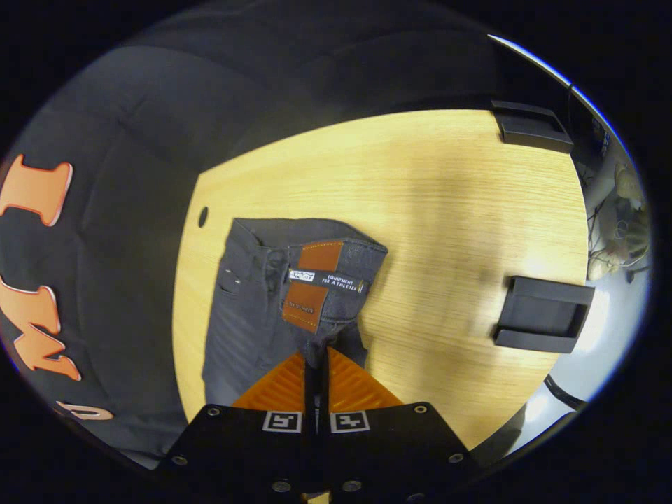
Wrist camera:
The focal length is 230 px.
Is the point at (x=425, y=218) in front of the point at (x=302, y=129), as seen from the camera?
Yes.
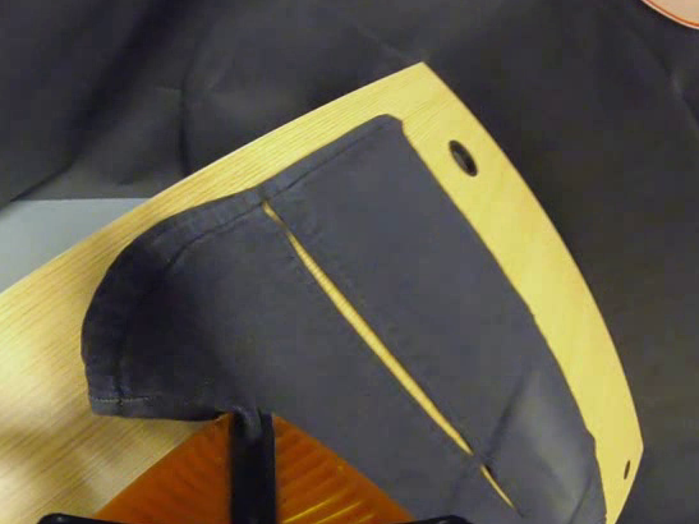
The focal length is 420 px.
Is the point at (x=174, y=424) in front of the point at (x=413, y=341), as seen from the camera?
Yes.
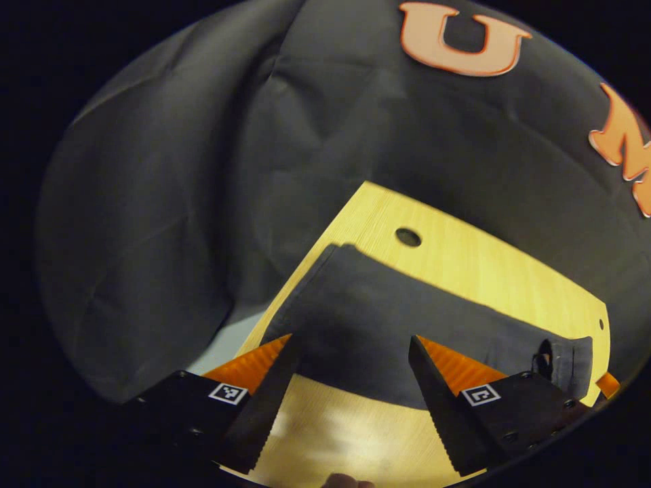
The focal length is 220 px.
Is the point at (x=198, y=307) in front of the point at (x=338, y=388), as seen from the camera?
No.
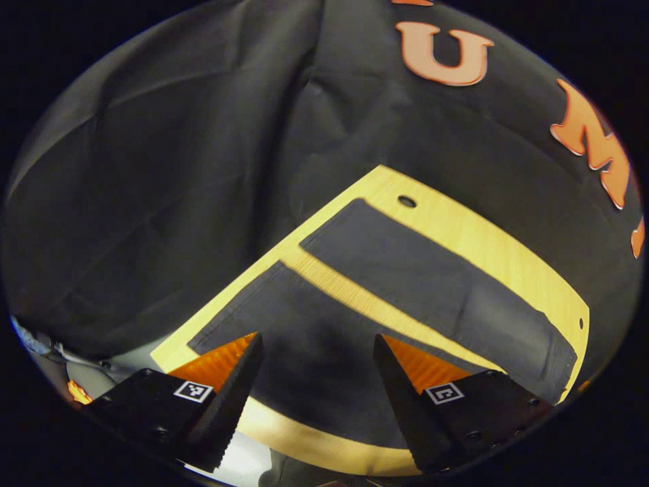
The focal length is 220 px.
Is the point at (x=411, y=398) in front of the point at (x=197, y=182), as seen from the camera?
Yes.
